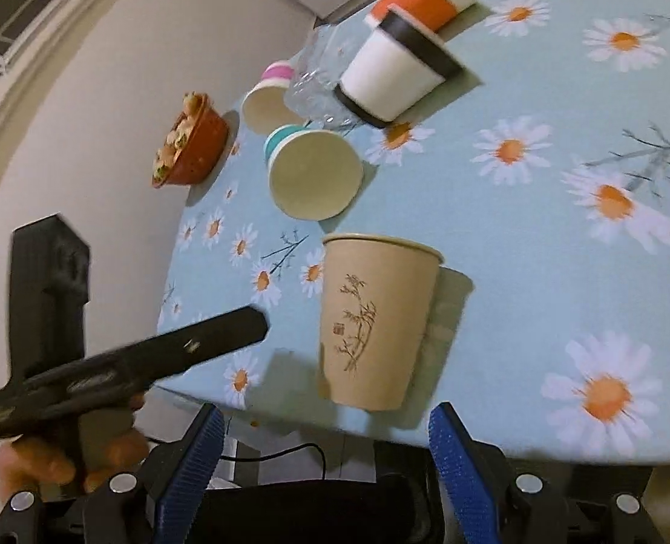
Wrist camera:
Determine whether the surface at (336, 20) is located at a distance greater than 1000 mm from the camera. yes
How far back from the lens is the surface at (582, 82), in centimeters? 18.0
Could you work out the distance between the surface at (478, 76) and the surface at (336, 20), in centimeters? 155.8
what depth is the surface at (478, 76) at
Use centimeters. 24.5
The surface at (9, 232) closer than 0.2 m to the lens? no
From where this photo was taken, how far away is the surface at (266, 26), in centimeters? 123.8
